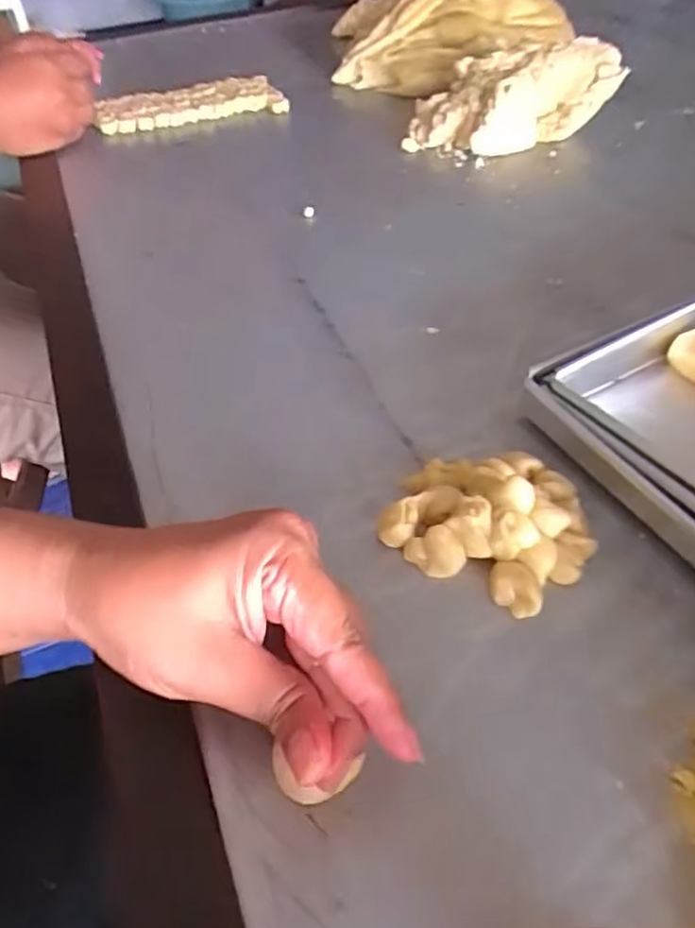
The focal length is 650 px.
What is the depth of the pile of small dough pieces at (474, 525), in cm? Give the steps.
Edges: (411, 476), (577, 582)
True span ≈ 10.0 cm
Apparent span = √((577 − 411)² + (582 − 476)²) = 197 px
Distance = focal length × true span ÷ apparent span = 650 × 10.0 ÷ 197 = 33.0 cm
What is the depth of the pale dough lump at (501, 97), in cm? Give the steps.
Edges: (410, 119), (624, 82)
True span ≈ 21.5 cm
Apparent span = √((624 − 410)² + (119 − 82)²) = 217 px
Distance = focal length × true span ÷ apparent span = 650 × 21.5 ÷ 217 = 64.4 cm
